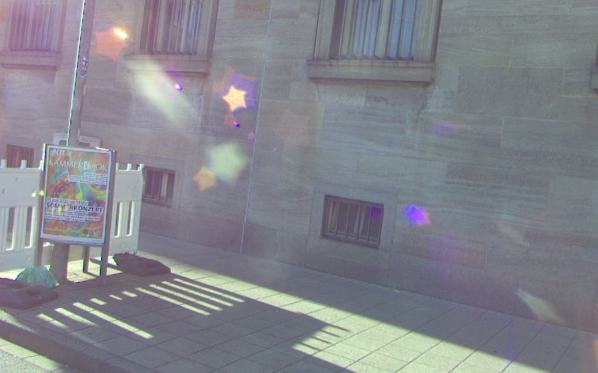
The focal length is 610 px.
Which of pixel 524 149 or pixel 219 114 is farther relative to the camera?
pixel 219 114

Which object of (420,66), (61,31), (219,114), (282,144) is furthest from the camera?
(61,31)

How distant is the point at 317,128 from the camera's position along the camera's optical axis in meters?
7.87

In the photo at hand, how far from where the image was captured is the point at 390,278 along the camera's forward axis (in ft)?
23.8

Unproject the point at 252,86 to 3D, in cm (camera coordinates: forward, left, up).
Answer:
(841, 64, 132)

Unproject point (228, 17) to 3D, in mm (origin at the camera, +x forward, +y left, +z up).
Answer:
(8702, 1016, 2330)

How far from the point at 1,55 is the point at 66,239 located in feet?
22.8

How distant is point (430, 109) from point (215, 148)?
10.4ft

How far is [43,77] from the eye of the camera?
35.2 feet

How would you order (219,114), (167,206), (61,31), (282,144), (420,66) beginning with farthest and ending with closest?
1. (61,31)
2. (167,206)
3. (219,114)
4. (282,144)
5. (420,66)

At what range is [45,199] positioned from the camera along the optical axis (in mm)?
5760

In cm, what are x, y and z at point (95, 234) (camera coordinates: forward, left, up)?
(582, 193, -43)

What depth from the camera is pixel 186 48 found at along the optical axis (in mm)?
9127

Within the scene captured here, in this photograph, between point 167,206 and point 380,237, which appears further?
point 167,206

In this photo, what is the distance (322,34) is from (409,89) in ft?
4.64

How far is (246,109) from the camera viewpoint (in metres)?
8.45

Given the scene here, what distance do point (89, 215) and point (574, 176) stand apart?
15.9 ft

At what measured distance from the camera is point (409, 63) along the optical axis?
7154mm

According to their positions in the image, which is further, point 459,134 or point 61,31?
point 61,31

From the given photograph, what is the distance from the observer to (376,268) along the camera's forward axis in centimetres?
737

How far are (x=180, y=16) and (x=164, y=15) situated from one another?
1.38 feet

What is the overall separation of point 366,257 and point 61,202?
11.6ft

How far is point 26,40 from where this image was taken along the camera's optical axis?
11092 mm
